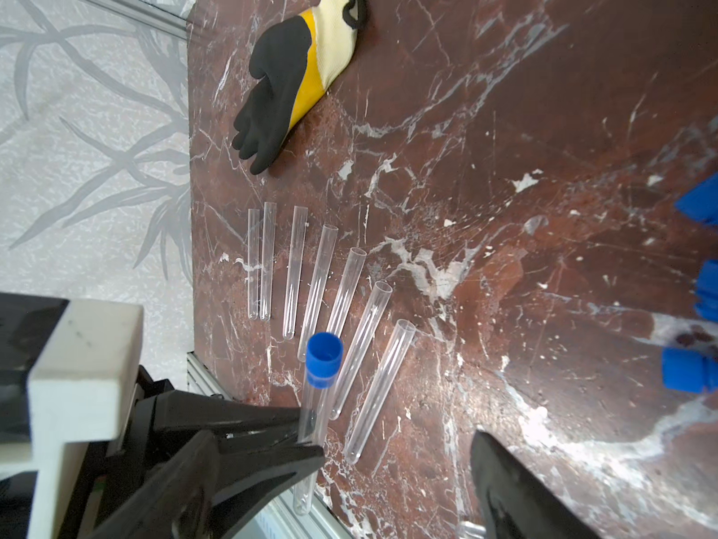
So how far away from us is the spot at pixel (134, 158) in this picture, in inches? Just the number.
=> 25.2
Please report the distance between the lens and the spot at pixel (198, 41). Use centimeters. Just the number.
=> 58.3
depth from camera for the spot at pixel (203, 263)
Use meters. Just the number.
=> 0.621
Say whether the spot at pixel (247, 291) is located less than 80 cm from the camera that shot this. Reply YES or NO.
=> YES.
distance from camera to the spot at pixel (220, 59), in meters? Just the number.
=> 0.502
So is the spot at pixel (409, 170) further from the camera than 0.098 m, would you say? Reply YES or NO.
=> YES.
